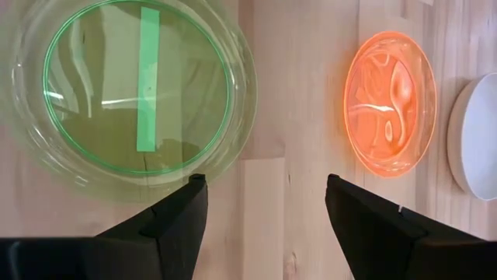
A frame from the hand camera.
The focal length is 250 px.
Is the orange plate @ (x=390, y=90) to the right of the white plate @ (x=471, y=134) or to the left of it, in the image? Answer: left
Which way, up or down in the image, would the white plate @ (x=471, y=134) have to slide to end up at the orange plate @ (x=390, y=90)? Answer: up
